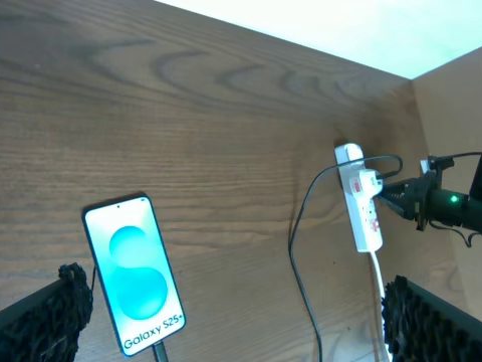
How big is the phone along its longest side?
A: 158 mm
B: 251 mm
A: 158 mm
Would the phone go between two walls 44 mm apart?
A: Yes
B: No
B: No
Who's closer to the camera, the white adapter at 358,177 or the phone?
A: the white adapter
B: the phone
B: the phone
